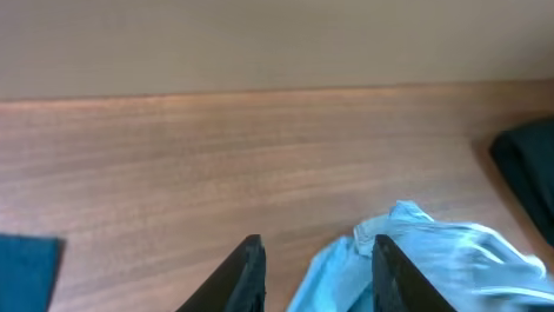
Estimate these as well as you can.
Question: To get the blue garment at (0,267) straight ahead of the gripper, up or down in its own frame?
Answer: Down

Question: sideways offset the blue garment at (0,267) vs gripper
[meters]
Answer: 0.311 m to the left

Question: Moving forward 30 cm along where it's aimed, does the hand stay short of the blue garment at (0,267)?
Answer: No

